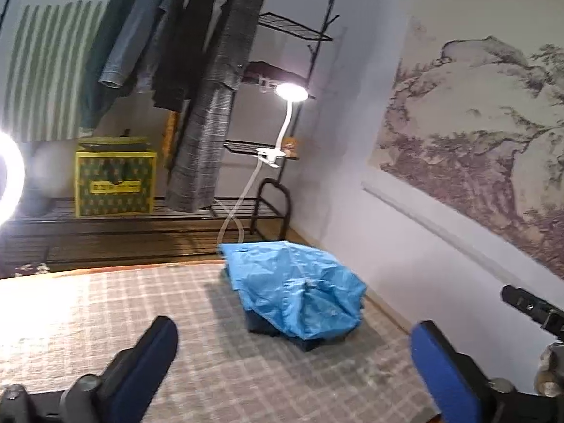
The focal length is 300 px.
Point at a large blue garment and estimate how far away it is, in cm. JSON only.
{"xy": [296, 287], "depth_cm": 69.1}
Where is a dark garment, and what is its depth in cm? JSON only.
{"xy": [178, 75], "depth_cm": 78.5}
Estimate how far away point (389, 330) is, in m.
0.785
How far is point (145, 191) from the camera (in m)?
1.096
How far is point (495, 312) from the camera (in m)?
0.966
